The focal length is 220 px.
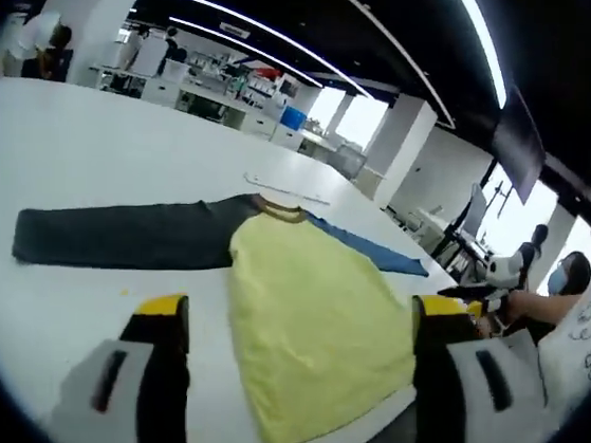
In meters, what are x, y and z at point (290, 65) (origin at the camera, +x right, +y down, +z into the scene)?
(-0.177, -4.684, 5.508)

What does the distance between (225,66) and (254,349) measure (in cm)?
651.2

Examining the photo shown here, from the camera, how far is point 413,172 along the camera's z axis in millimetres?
4883

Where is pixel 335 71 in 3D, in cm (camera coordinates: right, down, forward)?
(102.8, -381.5, 469.3)

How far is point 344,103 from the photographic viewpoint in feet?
19.173

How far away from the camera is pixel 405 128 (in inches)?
152.64

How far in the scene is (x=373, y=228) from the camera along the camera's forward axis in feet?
2.440

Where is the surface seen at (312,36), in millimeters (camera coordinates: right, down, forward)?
(355, -3968, 3571)

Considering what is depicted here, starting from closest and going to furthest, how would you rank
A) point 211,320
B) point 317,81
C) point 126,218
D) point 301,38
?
point 211,320 → point 126,218 → point 301,38 → point 317,81

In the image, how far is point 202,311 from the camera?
211 mm

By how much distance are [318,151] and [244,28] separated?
443.0cm

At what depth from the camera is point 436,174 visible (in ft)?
14.598

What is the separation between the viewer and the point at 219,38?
448.8cm

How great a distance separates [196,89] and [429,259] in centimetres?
275.4

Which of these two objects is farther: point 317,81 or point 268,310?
point 317,81

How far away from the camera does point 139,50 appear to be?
49.52 inches

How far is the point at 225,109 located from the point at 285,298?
3.297m

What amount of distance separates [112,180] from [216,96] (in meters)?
2.571

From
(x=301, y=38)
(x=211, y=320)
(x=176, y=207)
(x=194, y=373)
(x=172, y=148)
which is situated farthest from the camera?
(x=301, y=38)

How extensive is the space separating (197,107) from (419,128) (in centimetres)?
422.9

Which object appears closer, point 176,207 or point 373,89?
point 176,207

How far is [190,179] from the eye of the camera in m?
0.427

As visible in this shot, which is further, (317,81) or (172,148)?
(317,81)
